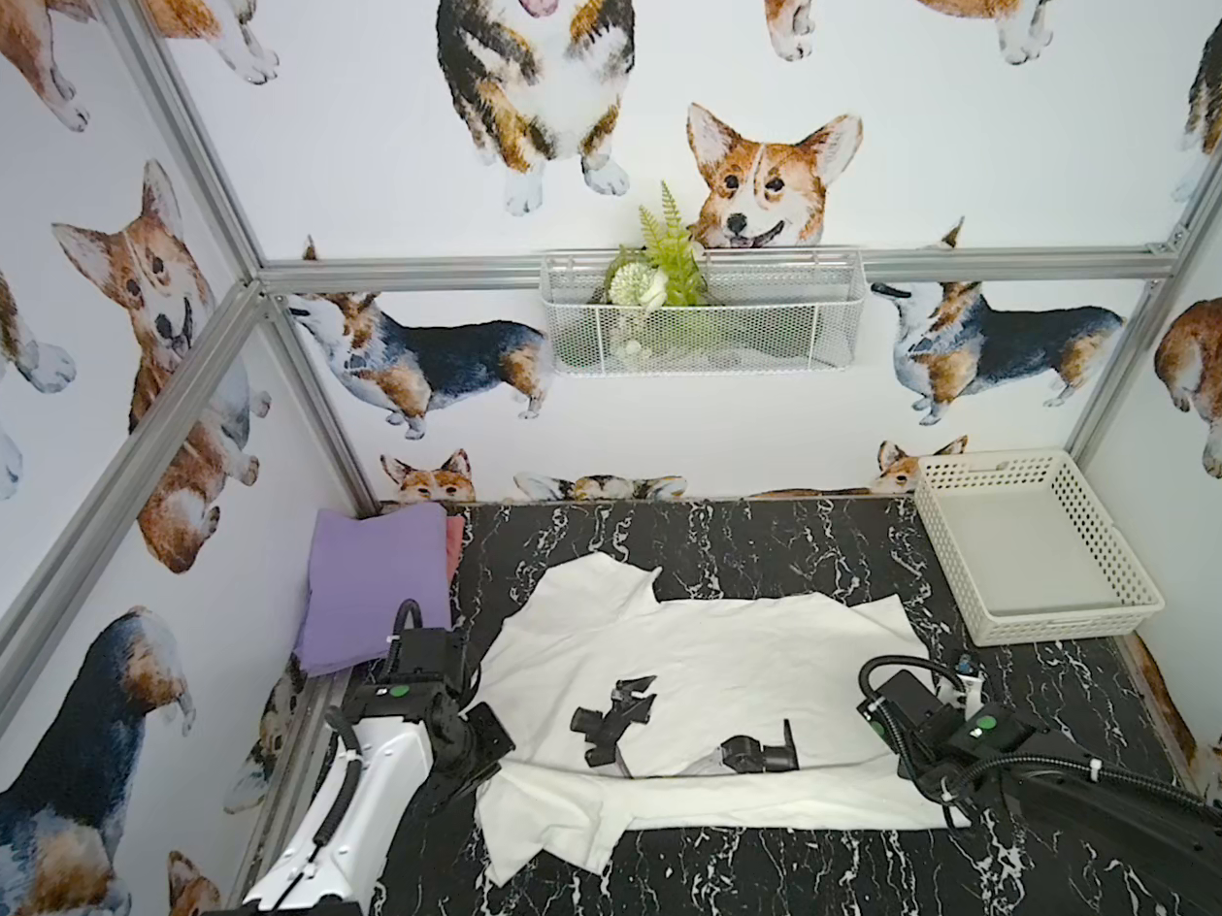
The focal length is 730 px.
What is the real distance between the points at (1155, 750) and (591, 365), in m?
0.885
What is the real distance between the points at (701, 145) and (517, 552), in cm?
64.7
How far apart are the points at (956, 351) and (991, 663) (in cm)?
45.9
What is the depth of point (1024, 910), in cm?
81.5
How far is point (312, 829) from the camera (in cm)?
48.0
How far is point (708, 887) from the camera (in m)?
0.843
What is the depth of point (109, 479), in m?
0.686
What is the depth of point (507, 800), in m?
0.847
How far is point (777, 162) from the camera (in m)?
0.870
